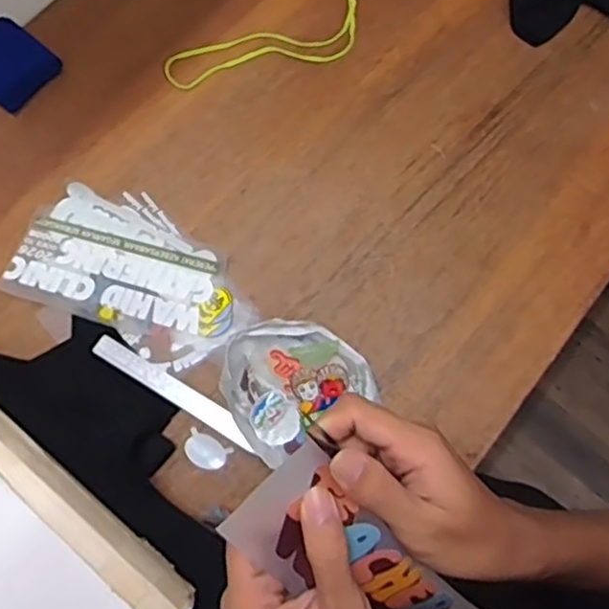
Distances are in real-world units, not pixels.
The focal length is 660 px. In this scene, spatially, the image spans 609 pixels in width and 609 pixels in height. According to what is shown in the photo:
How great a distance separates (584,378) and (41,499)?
4.538ft

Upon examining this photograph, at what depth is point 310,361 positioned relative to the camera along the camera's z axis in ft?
2.701

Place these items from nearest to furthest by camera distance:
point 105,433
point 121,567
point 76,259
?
point 121,567 → point 105,433 → point 76,259

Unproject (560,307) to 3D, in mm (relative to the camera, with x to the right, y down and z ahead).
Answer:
(340, 4, 871)

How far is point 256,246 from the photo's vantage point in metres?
0.896

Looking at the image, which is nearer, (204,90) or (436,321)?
(436,321)

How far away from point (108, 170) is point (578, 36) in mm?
730

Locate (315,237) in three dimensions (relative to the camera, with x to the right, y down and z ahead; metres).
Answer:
(0.015, -0.092, 0.900)

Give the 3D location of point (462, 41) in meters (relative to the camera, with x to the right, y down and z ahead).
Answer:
(0.239, -0.396, 0.965)

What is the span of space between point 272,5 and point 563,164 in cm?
50.5

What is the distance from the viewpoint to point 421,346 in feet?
2.815

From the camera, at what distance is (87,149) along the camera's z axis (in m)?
0.941

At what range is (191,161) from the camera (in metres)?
0.933

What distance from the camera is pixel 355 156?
92.7cm

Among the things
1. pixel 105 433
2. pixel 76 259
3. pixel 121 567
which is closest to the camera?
pixel 121 567

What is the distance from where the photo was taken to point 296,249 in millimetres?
898

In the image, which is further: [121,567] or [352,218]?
[352,218]

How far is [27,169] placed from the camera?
0.937 meters

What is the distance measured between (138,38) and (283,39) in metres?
0.219

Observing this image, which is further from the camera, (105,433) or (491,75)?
(491,75)

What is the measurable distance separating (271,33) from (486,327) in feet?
1.772

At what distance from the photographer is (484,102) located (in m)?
0.941

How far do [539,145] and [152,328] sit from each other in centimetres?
59.8
